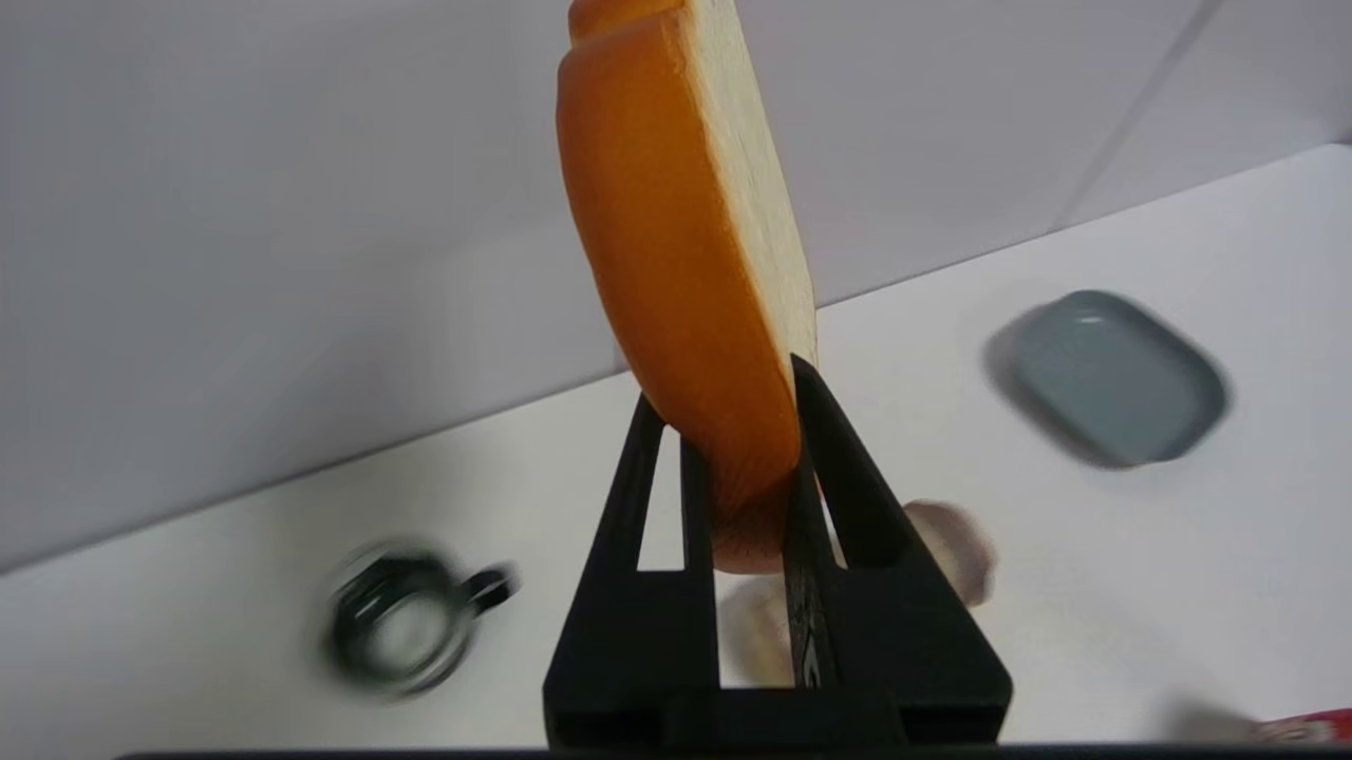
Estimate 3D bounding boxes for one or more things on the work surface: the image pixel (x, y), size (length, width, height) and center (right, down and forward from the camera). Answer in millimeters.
- gray plastic tray: [1130, 388], [132, 121, 17], [319, -2, 494] mm

